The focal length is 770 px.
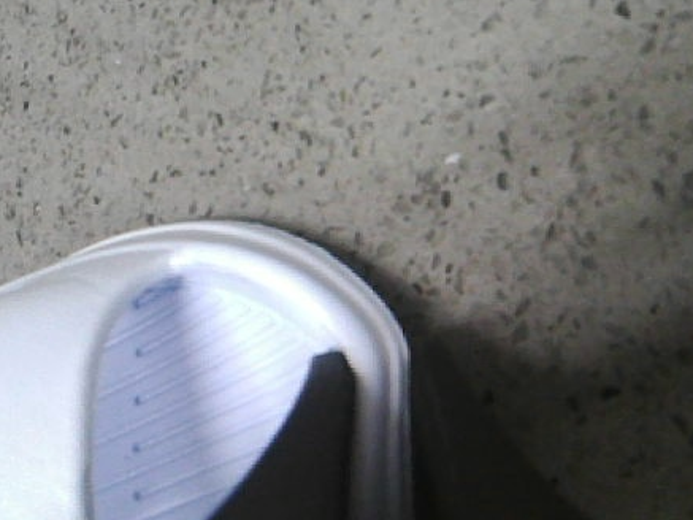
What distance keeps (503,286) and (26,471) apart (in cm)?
8.7

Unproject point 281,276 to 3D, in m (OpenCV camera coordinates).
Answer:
(-0.011, 0.003, 0.134)

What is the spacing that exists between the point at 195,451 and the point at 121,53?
97mm

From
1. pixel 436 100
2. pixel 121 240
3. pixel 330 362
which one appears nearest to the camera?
pixel 330 362

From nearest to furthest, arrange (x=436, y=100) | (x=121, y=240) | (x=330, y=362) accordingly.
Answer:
1. (x=330, y=362)
2. (x=436, y=100)
3. (x=121, y=240)

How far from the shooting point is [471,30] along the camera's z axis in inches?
5.36

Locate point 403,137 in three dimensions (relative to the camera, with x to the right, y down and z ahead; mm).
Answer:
(10, -23, 141)

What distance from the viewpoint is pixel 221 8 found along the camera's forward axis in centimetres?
17.1

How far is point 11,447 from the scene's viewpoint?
0.143 meters

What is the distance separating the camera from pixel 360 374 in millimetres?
106

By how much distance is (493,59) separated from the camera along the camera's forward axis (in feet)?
0.436

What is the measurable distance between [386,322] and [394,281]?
0.019 m

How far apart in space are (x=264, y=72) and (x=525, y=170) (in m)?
0.063

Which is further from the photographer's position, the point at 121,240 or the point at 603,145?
the point at 121,240

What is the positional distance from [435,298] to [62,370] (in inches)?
2.66

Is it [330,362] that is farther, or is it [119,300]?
[119,300]

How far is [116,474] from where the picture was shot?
151 mm

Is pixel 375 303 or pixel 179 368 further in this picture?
pixel 179 368

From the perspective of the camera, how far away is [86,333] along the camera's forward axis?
144 mm

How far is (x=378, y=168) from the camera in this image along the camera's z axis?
5.63 inches

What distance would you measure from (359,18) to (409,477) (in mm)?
98

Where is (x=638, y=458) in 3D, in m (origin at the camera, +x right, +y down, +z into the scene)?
(0.042, 0.028, 0.112)

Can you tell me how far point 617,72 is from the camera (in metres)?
0.121
